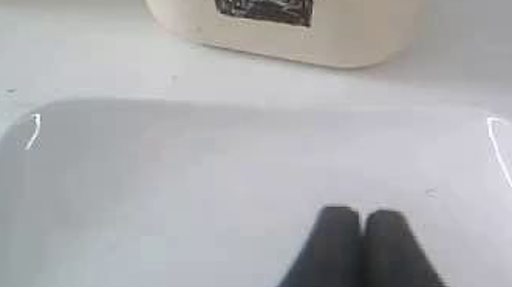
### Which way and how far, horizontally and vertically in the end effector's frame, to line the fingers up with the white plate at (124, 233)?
Left: 0.098 metres and down: 0.111 metres

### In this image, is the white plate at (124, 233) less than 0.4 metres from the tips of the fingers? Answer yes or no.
Yes

